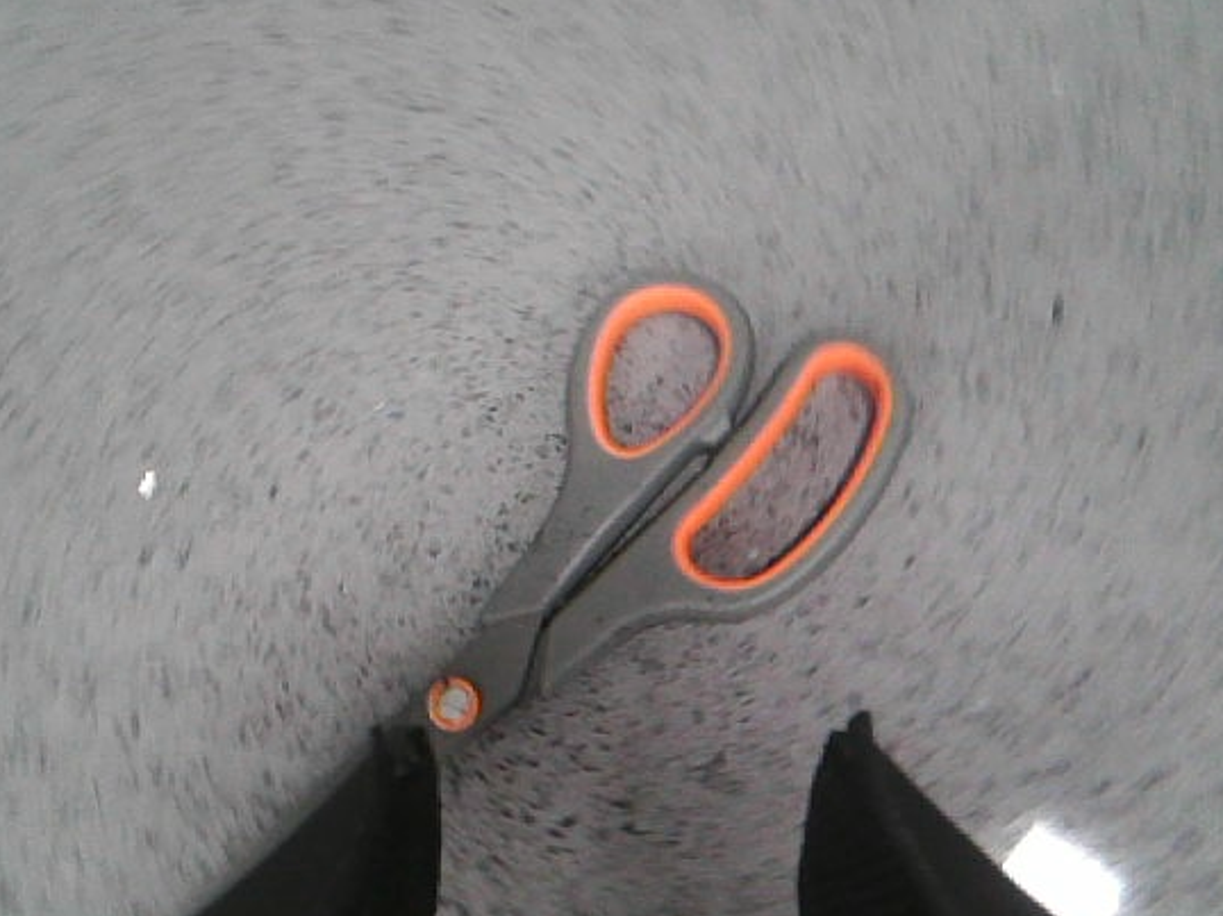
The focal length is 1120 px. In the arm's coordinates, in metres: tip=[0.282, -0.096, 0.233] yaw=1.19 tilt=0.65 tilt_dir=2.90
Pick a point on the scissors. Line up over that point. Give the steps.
Scissors: pixel (610, 569)
Going straight down, the gripper lands at: (670, 816)
Gap right in the image ≈ -0.012 m
Gap up in the image ≈ 0.050 m
Image right, in the arm's axes = (cos(yaw), sin(yaw)) = (cos(1.19), sin(1.19)) = (0.372, 0.928)
Image up, in the arm's axes = (-sin(yaw), cos(yaw)) = (-0.928, 0.372)
Move = gap right × image right + gap up × image up = -0.012 × (0.372, 0.928) + 0.050 × (-0.928, 0.372) = (-0.051, 0.007) m
Target = tip + move = (0.282, -0.096) + (-0.051, 0.007) = (0.231, -0.089) m
Distance to move = √((-0.051)² + 0.007²) = 0.051 m
Lined up before moving (within 0.02 m)? 0.051 ≥ 0.02, so no
